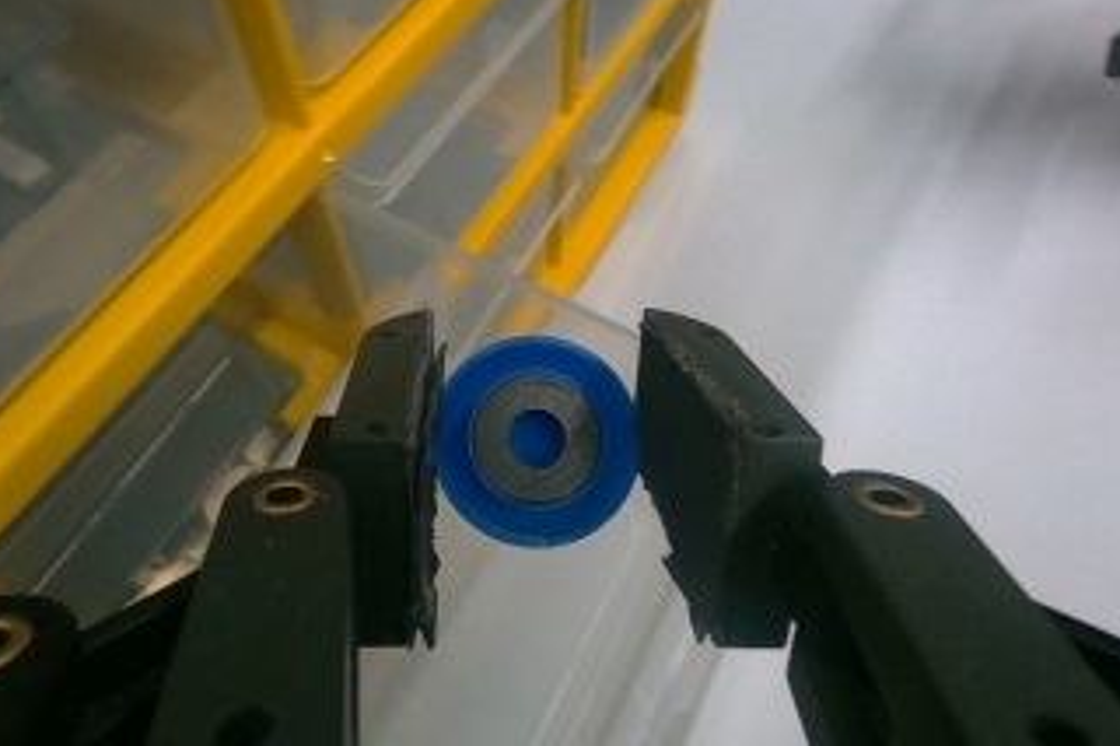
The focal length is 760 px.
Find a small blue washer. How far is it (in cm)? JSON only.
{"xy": [540, 358], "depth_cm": 9.0}
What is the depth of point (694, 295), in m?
0.383
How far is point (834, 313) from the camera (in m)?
0.373
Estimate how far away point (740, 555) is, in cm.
7.4
